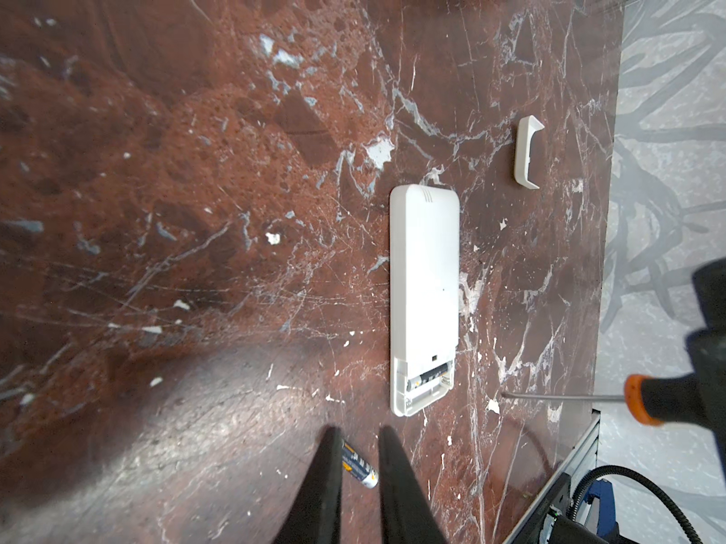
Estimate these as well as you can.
I want the one farther from the camera, point <591, 173> or point <442, 337>.
point <591, 173>
depth of point <111, 115>
Measure in millimeters.
94 millimetres
How far is point <321, 142> from point <591, 173>, in millimeters?
480 millimetres
